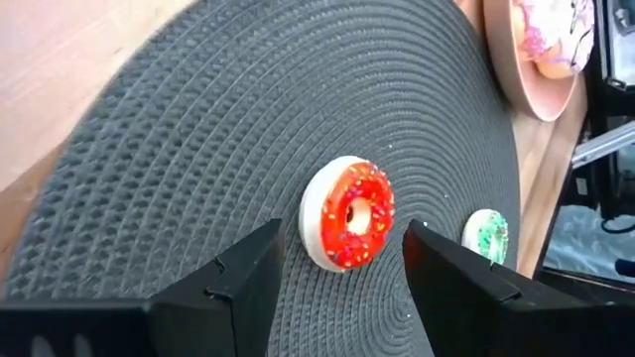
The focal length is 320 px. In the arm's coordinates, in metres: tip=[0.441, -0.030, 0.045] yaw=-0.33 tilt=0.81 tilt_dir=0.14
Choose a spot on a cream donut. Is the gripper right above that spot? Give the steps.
Cream donut: at (347, 204)
Spot straight below the gripper: (308, 230)
Gap right in the picture ≈ 0.017 m
Gap up in the picture ≈ 0.009 m
Picture right, in the arm's axes = (cos(yaw), sin(yaw)) = (cos(-0.33), sin(-0.33)) = (0.946, -0.324)
Picture up, in the arm's axes = (-sin(yaw), cos(yaw)) = (0.324, 0.946)
Move = gap right × picture right + gap up × picture up = 0.017 × (0.946, -0.324) + 0.009 × (0.324, 0.946) = (0.019, 0.003) m
Target = tip + move = (0.441, -0.030) + (0.019, 0.003) = (0.460, -0.027) m
Distance to move = √(0.019² + 0.003²) = 0.019 m
Lined up (within 0.02 m)? 0.019 < 0.02, so yes
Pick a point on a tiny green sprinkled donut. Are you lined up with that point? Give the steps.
Tiny green sprinkled donut: at (486, 238)
Spot straight below the gripper: (308, 230)
Gap right in the picture ≈ 0.160 m
Gap up in the picture ≈ -0.023 m
Picture right, in the arm's axes = (cos(yaw), sin(yaw)) = (cos(-0.33), sin(-0.33)) = (0.946, -0.324)
Picture up, in the arm's axes = (-sin(yaw), cos(yaw)) = (0.324, 0.946)
Move = gap right × picture right + gap up × picture up = 0.160 × (0.946, -0.324) + (-0.023) × (0.324, 0.946) = (0.144, -0.074) m
Target = tip + move = (0.441, -0.030) + (0.144, -0.074) = (0.585, -0.104) m
Distance to move = √(0.144² + (-0.074)²) = 0.162 m
Lined up (within 0.02 m)? 0.162 ≥ 0.02, so no
